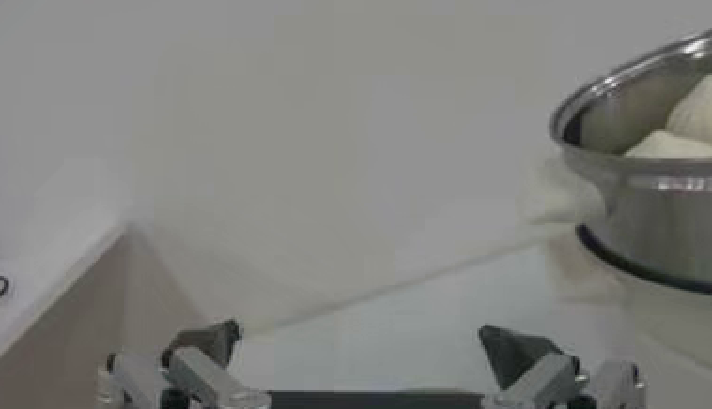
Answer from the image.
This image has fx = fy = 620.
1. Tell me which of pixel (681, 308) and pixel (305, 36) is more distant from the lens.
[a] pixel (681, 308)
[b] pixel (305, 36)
[b]
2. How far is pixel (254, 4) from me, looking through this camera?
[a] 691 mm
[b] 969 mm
[a]
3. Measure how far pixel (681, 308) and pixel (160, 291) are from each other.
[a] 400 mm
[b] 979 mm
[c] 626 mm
[c]
